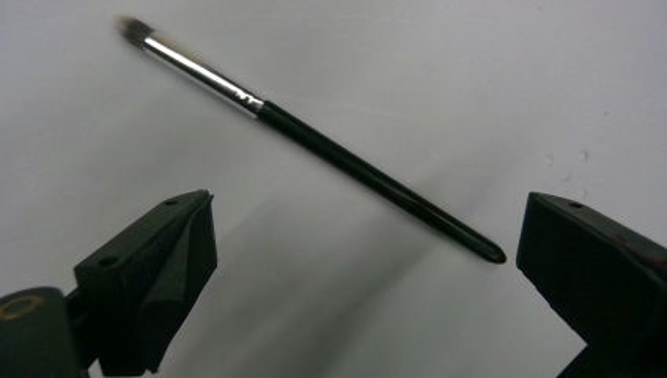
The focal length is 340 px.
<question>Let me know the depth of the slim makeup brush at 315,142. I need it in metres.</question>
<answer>Around 0.119 metres.</answer>
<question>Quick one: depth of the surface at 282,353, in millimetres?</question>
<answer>I'd say 123 millimetres.</answer>
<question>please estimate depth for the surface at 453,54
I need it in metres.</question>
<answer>Its depth is about 0.125 metres.</answer>
